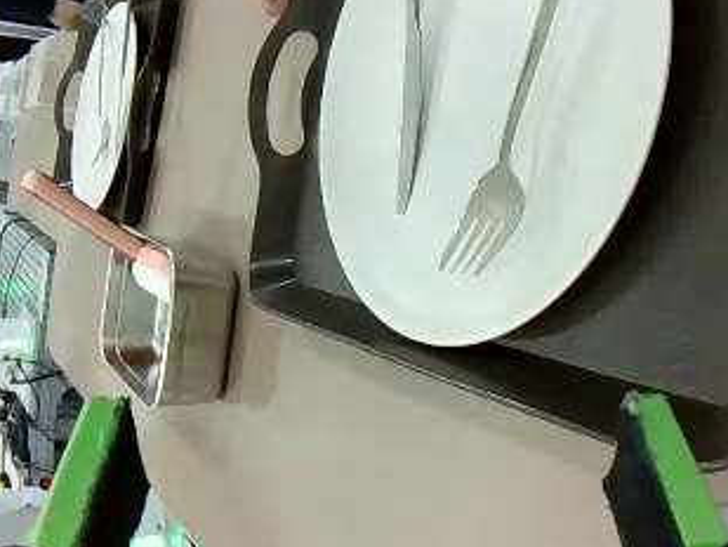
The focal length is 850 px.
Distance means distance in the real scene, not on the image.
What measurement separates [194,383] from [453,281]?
0.299m

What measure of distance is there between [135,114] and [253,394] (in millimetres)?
392

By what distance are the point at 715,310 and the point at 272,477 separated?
368mm

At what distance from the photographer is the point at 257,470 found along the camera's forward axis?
0.599 meters

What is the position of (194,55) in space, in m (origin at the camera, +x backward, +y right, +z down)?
(-0.783, -0.163, -0.205)

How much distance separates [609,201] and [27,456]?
210.7cm

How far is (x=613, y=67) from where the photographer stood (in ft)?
1.049

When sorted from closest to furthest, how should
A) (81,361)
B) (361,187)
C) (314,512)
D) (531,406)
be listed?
1. (531,406)
2. (361,187)
3. (314,512)
4. (81,361)

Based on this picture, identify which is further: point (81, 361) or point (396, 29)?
point (81, 361)

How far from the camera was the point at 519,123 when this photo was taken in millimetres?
369

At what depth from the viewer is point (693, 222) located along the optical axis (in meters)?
0.303

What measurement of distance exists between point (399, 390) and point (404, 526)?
0.075m

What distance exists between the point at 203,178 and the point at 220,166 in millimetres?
38

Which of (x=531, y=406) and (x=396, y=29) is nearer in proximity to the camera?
(x=531, y=406)

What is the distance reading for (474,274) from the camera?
385 millimetres

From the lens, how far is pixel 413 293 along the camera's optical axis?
42.3cm

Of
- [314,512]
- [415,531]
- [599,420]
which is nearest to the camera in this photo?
[599,420]

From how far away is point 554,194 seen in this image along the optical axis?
1.133 feet

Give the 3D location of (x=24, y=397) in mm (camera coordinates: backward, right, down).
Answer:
(-2142, -901, 341)

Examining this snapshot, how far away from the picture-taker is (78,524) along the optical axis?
10.8 cm

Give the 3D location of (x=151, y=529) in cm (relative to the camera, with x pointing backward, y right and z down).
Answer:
(-110.3, -28.7, 35.0)

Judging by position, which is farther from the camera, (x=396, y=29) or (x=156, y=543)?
(x=156, y=543)

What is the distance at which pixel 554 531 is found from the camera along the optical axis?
0.357 m
